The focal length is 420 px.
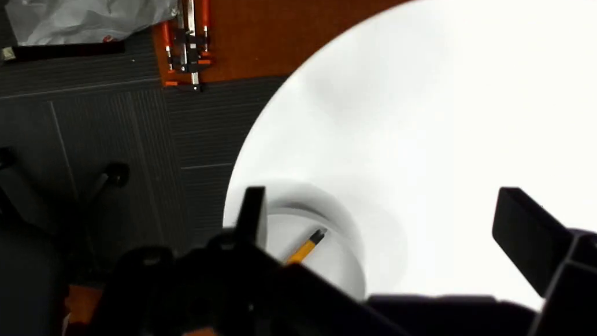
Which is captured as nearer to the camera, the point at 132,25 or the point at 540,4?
the point at 540,4

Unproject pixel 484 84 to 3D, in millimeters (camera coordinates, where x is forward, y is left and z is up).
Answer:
(450, -198, 89)

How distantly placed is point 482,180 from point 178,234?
43.00 inches

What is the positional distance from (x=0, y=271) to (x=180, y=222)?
51.5cm

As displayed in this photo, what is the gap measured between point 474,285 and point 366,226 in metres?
0.15

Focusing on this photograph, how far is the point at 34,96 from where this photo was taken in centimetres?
127.8

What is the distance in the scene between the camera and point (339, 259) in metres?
0.50

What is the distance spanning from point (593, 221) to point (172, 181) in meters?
1.10

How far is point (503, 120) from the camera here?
459 mm

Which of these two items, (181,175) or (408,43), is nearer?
(408,43)

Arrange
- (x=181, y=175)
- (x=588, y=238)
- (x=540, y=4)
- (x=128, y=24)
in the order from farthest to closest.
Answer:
(x=181, y=175) > (x=128, y=24) > (x=540, y=4) > (x=588, y=238)

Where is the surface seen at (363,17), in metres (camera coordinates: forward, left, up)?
(1.141, -0.178, 0.409)

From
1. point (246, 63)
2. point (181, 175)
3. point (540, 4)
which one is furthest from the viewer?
point (181, 175)

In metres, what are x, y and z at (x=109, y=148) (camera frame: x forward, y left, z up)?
(1.300, 0.578, 0.059)

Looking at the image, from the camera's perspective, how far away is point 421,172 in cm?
47.8

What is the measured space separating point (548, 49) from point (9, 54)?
86.1 centimetres

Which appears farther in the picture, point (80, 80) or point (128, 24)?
point (80, 80)

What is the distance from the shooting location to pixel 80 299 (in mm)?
1478

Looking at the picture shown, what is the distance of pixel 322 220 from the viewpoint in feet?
1.49

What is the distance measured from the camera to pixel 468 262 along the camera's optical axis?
0.50 m

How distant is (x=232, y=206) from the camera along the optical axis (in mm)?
491

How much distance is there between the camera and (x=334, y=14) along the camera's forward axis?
3.749 feet

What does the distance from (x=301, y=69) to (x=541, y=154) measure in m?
0.28
